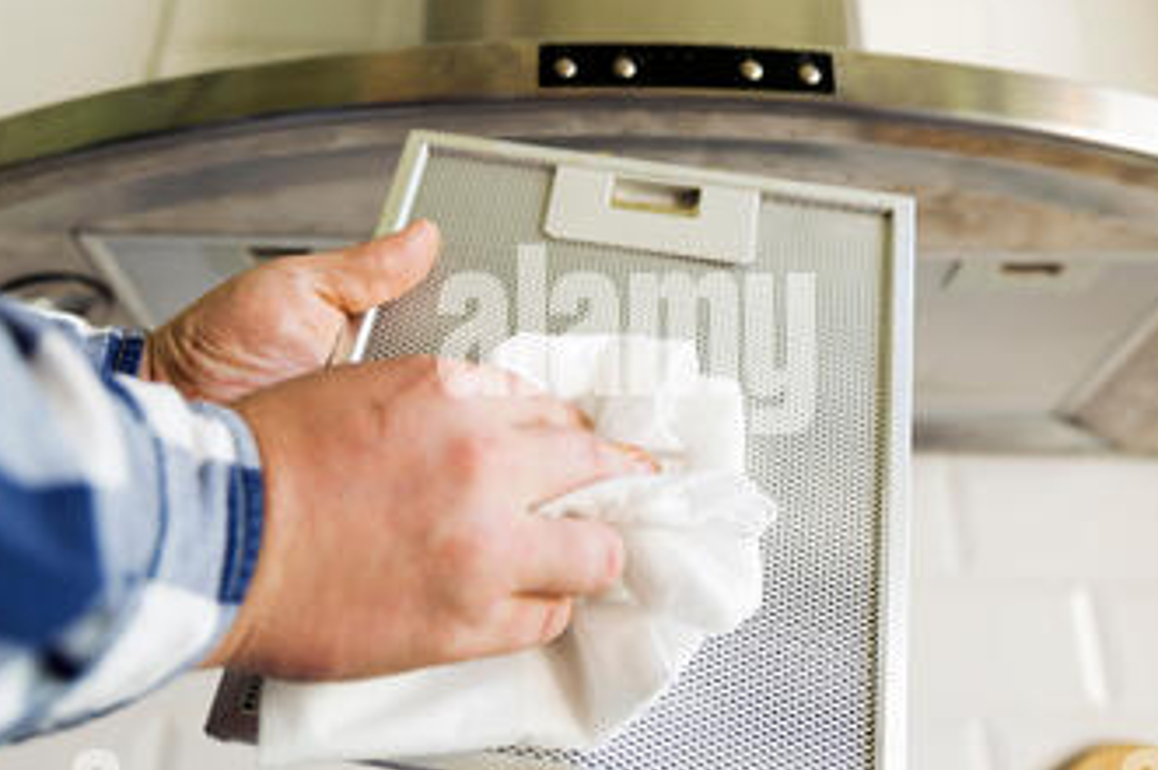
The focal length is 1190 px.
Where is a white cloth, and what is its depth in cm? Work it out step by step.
Position in the image: (603, 631)
Opposite edges: (281, 764), (739, 390)
Apparent size = sqrt((739 - 281)^2 + (764 - 390)^2) = 591 px
Actual size: about 21.0 cm
Depth = focal length * actual size / apparent size = 1190 * 21.0 / 591 = 42.3 cm
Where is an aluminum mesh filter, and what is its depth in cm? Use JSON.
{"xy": [816, 481], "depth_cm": 48.5}
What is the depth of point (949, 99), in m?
0.566
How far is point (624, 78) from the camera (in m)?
0.581
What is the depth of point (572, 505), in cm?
42.6
